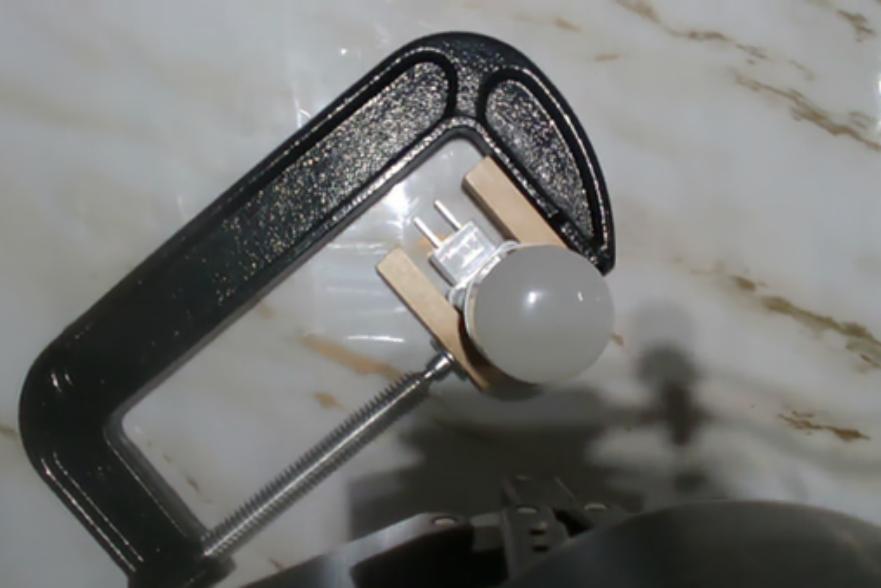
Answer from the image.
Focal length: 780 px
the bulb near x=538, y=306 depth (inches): 10.4
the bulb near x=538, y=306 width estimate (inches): 1.9
